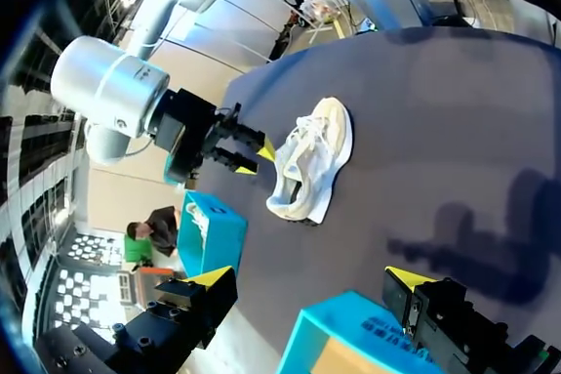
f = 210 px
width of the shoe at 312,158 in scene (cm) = 13.1
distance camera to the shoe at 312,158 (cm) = 38.3
